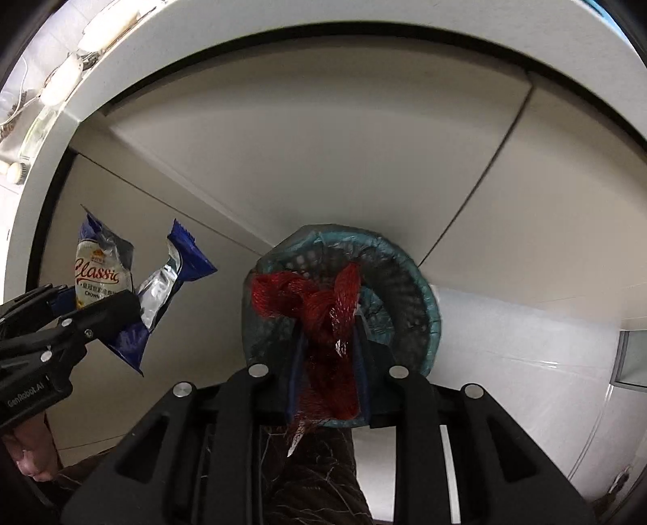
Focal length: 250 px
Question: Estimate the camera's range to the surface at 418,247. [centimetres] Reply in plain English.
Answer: Maybe 38.7 cm.

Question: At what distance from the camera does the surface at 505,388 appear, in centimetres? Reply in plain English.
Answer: Depth: 65.4 cm.

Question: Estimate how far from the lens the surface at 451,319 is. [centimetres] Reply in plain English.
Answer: Depth: 74.6 cm.

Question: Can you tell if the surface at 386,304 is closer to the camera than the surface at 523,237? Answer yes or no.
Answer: no

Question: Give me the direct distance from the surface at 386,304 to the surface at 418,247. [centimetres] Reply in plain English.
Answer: Somewhere around 12.5 cm.

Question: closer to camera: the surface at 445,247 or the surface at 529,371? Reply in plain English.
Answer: the surface at 445,247

